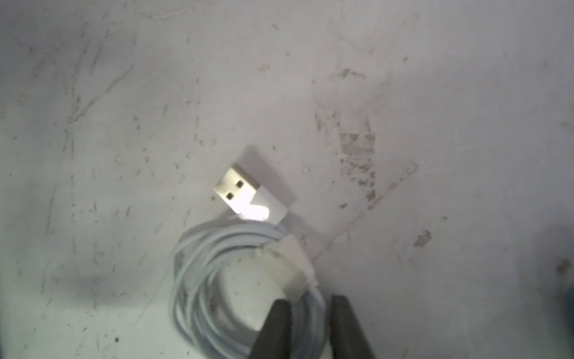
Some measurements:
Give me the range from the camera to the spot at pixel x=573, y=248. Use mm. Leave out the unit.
77
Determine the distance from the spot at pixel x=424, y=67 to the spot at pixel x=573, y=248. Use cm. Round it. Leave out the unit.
7
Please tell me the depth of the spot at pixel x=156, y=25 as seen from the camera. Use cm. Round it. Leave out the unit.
11
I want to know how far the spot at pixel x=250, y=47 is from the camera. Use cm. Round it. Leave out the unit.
10
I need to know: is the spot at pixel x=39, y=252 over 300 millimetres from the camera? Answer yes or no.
No
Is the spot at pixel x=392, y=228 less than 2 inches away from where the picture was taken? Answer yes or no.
No
